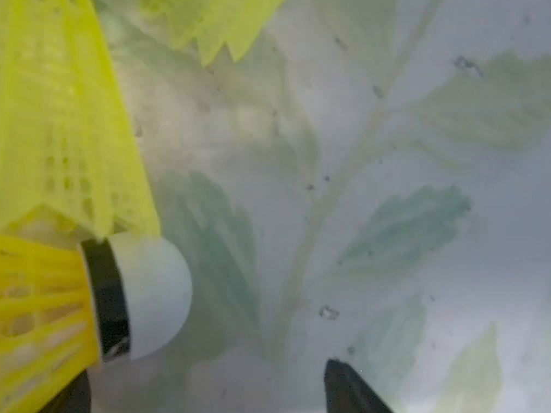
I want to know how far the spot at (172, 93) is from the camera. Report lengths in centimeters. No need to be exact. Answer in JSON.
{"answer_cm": 9}
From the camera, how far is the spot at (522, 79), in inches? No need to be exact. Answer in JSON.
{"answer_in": 5}
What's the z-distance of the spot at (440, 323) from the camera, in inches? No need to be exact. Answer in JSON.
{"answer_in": 5}
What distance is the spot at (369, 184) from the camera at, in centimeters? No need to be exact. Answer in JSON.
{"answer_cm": 12}
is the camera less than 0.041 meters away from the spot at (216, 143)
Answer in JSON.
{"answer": false}
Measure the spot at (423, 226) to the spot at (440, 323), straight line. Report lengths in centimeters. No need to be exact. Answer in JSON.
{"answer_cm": 3}
